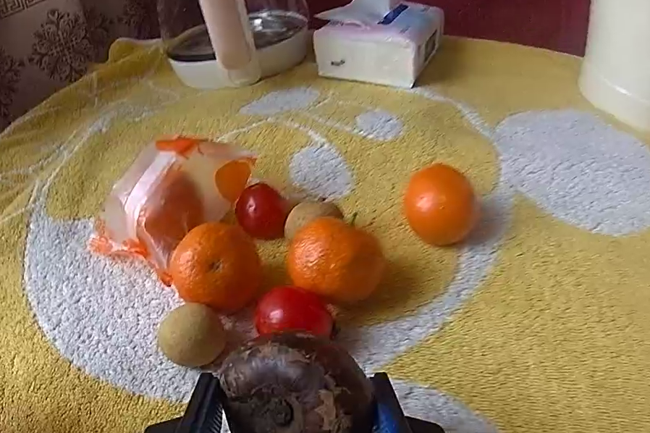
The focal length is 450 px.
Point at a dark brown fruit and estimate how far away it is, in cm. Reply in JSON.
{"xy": [300, 402], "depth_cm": 10.4}
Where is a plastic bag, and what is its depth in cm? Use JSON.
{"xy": [179, 184], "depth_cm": 21.0}
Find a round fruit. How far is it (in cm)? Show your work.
Pixel: (216, 268)
Endpoints: (173, 253), (261, 278)
Span in pixels = √((261 − 173)² + (278 − 253)²) = 91 px
True span ≈ 3.9 cm
Depth = focal length × true span ÷ span in pixels = 450 × 3.9 ÷ 91 = 19.3 cm
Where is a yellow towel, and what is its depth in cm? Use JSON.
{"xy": [570, 341], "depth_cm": 16.1}
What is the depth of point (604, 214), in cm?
21.0
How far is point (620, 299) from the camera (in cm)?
16.9
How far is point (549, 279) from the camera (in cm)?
18.6
